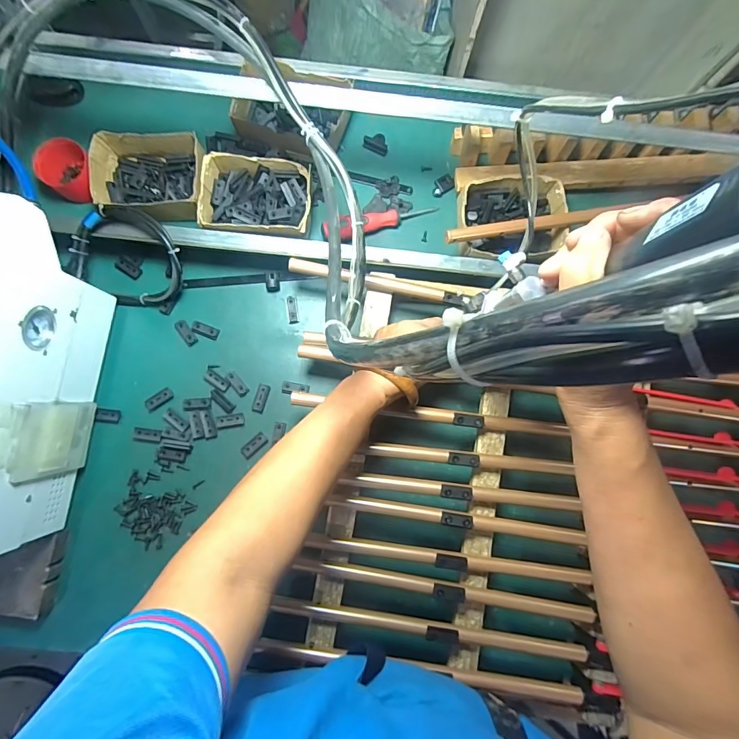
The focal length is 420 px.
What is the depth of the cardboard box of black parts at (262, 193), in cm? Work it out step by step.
Endpoints: (199, 190), (311, 203)
Real size ≈ 14.9 cm
Apparent size = sqrt((311 - 199)^2 + (203 - 190)^2) = 113 px
Depth = focal length * real size / apparent size = 420 * 14.9 / 113 = 55.4 cm
